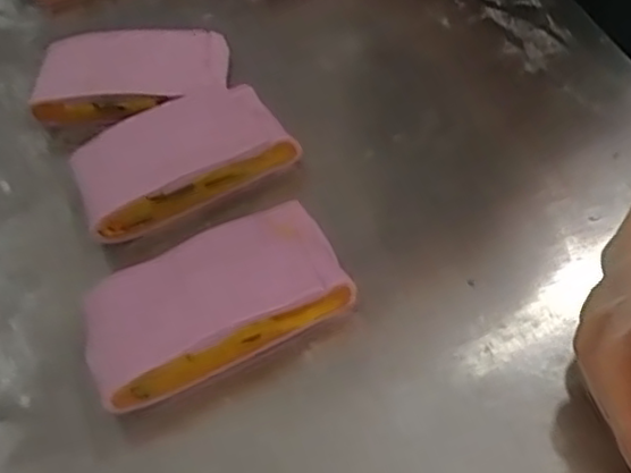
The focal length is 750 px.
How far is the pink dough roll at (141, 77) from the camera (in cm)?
43.2
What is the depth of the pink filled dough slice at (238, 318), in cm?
32.5
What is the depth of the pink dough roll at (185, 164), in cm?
38.9
